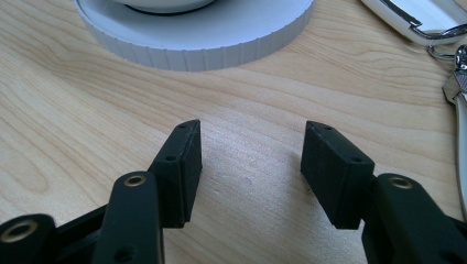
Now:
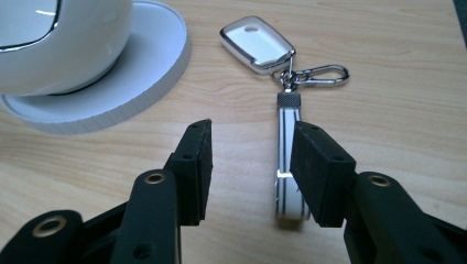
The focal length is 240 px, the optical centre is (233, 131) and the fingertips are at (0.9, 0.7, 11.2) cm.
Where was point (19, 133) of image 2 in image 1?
[92, 54]
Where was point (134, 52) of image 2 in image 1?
out of view
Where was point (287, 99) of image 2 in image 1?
[463, 82]
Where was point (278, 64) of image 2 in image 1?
[448, 36]
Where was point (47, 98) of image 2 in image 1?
[131, 13]
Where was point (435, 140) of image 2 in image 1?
out of view
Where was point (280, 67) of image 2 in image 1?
[448, 41]
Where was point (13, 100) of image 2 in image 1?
[87, 6]
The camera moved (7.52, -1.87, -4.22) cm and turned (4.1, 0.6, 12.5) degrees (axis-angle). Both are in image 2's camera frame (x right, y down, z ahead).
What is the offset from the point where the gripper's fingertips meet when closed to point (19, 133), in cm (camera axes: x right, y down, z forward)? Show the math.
Same point in image 1: (92, 54)
Lens distortion: small
Without the rotation = (92, 54) rotated by (-4.1, -0.6, -12.5) degrees = (79, 104)
Shift in x = 79 - 19 = 60 px
Pixels from centre = 79 - 233 = -154 px
Depth = (focal length * move right - pixels from centre * move ahead) / shift = (240 * 7.52 - (-154) * (-4.22)) / 60 = (1804.8 - 649.88) / 60 = 1154.92 / 60 = 19.2 cm
Right of the camera ≈ -17.3 cm
Down from the camera ≈ 0.2 cm
From the fingertips = (right, down, depth) - fingertips = (-17.3, 0.2, 19.2) - (0.9, 0.7, 11.2) = (-18.2, -0.5, 8.0) cm
Between the fingers? no
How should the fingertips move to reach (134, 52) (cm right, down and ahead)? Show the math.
Same point in image 1: out of view, so can't triangulate
Estimated depth ≈ 20.9 cm
Right of the camera = (x - centre x) * depth / focal length = (134 - 233) * 20.9 / 240 = -8.6 cm
Down from the camera = (y - centre y) * depth / focal length = (52 - 131) * 20.9 / 240 = -6.9 cm
From the fingertips = (right, down, depth) - fingertips = (-8.6, -6.9, 20.9) - (0.9, 0.7, 11.2) = (-9.5, -7.6, 9.7) cm
Between the fingers? no
